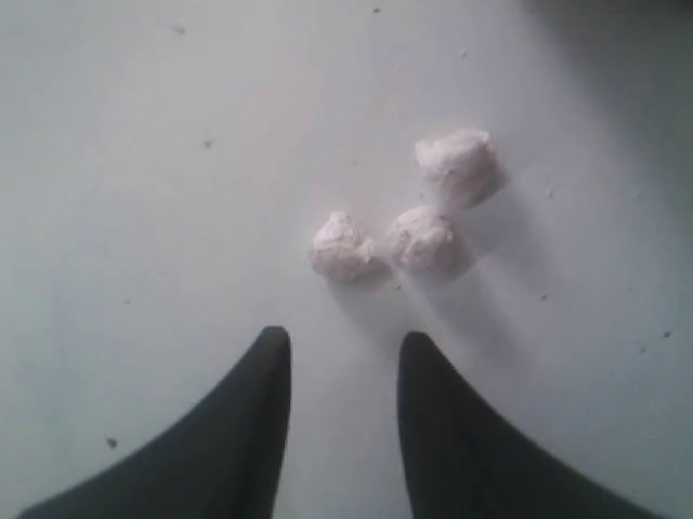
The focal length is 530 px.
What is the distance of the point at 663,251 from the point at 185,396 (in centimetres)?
13.8

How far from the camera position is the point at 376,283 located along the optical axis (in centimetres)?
15.1

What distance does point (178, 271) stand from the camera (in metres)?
0.156

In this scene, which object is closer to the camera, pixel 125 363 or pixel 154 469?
pixel 154 469

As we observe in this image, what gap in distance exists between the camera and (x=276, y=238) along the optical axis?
0.508 feet

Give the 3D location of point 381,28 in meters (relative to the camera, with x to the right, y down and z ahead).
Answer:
(0.011, -0.061, 0.158)

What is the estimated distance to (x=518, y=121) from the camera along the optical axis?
15.2 centimetres

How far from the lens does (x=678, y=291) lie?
0.477ft

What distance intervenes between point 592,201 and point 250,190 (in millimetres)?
97

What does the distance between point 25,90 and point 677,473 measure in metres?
0.216

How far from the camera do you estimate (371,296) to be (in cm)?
15.1

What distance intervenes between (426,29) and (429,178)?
44 millimetres

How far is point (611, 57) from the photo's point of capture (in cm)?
15.1

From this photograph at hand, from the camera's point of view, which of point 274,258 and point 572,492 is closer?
point 572,492

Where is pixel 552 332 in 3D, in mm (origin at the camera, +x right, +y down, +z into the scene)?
(57, 26, 147)

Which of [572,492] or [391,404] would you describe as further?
[391,404]

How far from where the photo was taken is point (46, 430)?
0.155 m

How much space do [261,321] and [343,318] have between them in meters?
0.024

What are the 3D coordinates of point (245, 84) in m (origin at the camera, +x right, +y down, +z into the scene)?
(-0.030, -0.045, 0.160)

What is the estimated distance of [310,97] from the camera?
158mm

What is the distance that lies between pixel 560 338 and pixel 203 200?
0.108 m
